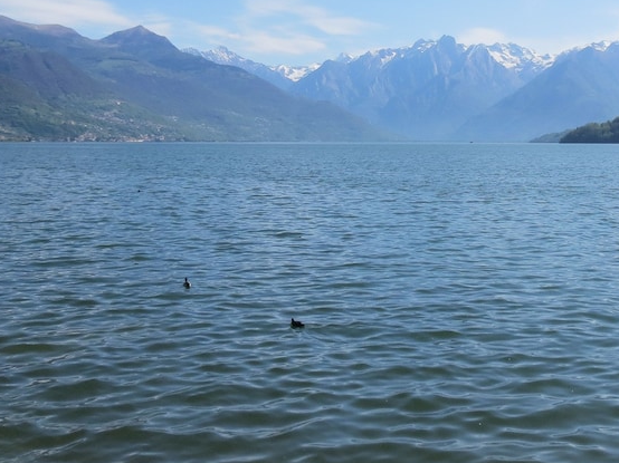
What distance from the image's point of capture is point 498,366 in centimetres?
1610

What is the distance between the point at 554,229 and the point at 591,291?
18.7m

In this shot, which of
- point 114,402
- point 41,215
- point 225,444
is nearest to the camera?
point 225,444

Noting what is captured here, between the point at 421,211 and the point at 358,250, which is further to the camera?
the point at 421,211

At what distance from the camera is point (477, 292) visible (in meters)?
24.3

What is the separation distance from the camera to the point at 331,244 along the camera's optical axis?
3690 cm

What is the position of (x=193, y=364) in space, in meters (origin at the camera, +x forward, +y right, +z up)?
(17.53, -2.55, -3.02)

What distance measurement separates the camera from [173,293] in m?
25.6

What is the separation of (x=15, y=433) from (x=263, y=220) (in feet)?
116

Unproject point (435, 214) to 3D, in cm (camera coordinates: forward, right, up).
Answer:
(5092, 921, 119)

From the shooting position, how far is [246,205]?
199 feet

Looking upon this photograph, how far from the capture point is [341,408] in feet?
46.2

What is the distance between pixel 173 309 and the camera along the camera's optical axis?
23.3 m

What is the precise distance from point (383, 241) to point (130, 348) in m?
20.5

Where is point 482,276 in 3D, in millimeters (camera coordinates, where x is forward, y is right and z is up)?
(27295, 6771, -1761)

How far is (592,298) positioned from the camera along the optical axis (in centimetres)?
2253

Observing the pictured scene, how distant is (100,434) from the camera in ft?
44.9

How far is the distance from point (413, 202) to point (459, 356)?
4546 centimetres

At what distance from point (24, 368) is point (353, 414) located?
8.24 metres

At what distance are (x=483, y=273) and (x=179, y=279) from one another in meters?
11.7

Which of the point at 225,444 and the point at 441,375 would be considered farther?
the point at 441,375

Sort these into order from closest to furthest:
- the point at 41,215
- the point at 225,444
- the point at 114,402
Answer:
the point at 225,444 → the point at 114,402 → the point at 41,215

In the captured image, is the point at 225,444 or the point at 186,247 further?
the point at 186,247
